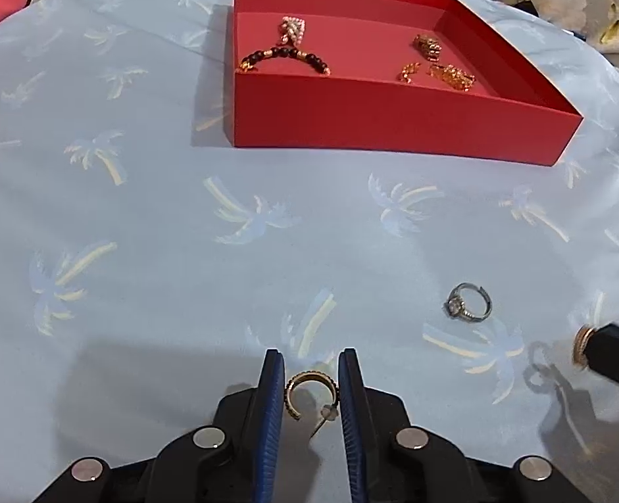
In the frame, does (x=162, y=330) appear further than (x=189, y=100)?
No

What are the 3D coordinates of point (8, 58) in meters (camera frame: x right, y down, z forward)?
(-0.287, -0.186, 0.274)

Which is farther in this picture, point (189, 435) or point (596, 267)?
point (596, 267)

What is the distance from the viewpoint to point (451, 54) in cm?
36.1

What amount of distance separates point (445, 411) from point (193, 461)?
10.6 centimetres

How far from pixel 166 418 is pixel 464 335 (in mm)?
125

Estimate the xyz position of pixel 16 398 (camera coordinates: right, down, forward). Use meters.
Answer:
(-0.111, 0.055, 0.116)

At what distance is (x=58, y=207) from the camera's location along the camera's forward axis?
0.578ft

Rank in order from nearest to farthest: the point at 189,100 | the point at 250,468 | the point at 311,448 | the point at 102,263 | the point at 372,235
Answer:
1. the point at 250,468
2. the point at 311,448
3. the point at 102,263
4. the point at 372,235
5. the point at 189,100

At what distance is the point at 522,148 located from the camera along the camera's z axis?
24.9 centimetres

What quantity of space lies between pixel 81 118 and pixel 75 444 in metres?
0.202

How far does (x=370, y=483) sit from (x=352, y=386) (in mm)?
31

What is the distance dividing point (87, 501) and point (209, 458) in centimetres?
2.7

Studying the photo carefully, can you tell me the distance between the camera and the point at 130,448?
116mm

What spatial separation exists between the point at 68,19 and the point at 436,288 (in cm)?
41.5

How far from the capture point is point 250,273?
6.67 inches

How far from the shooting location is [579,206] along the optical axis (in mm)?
243

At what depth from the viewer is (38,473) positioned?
102 mm

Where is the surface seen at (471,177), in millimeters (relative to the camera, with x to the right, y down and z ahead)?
(102, -47, 238)

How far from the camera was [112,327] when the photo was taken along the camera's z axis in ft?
0.470

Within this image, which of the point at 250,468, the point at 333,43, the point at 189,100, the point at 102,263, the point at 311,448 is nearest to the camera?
the point at 250,468

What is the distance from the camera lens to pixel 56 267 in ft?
0.508

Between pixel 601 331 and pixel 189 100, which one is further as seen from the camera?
pixel 189 100
